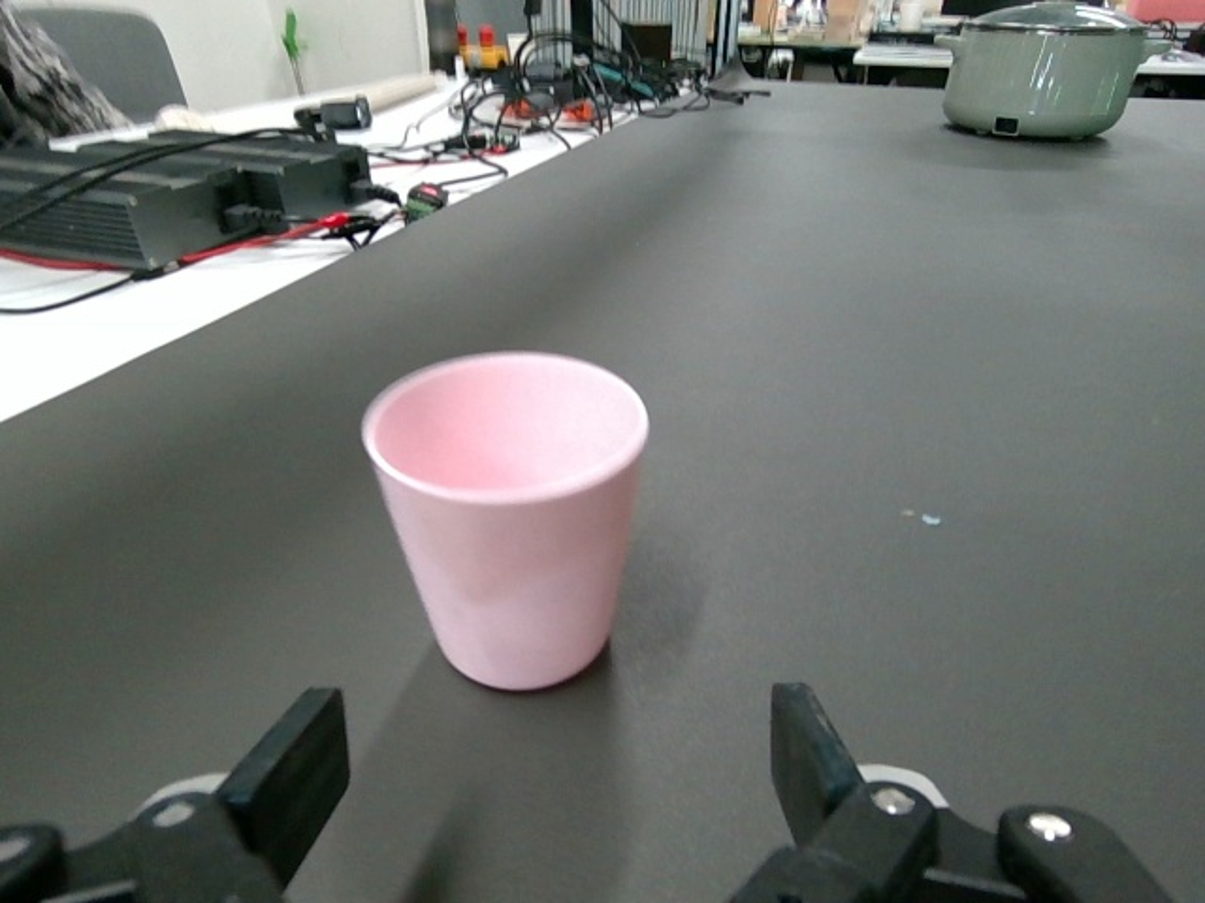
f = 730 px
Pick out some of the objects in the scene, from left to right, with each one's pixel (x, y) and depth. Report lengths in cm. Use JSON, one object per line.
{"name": "gray office chair", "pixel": [123, 53], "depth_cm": 186.1}
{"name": "pink cup", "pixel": [509, 480], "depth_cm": 24.4}
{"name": "green cooking pot", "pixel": [1049, 68], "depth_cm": 96.8}

